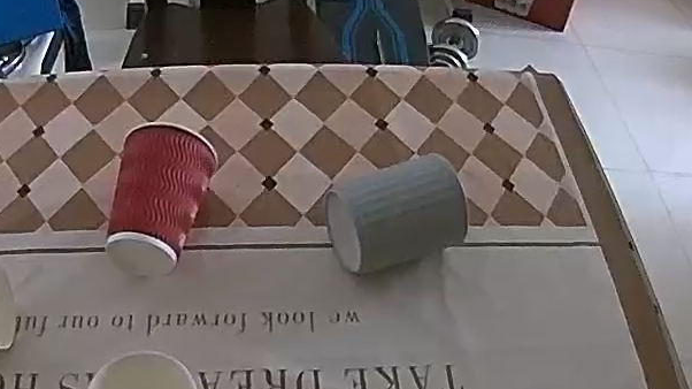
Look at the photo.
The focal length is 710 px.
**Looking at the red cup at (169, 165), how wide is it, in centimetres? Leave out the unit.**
7.3

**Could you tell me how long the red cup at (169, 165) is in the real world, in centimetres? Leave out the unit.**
13.4

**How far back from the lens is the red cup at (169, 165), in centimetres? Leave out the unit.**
59.3

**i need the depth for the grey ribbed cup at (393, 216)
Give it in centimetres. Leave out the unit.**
57.9

